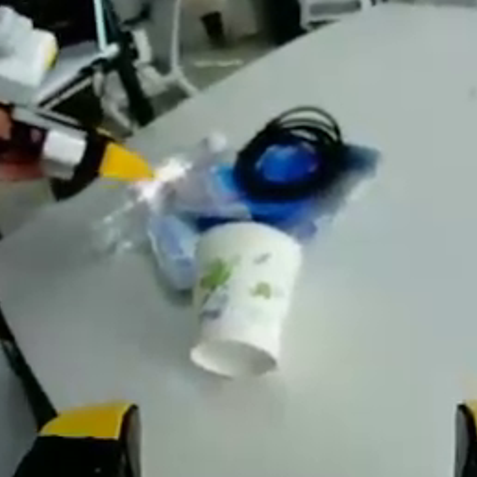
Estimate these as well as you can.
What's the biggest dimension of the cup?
Around 98 mm long.
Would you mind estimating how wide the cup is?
I'd estimate 61 mm.
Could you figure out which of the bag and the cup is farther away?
It's the bag.
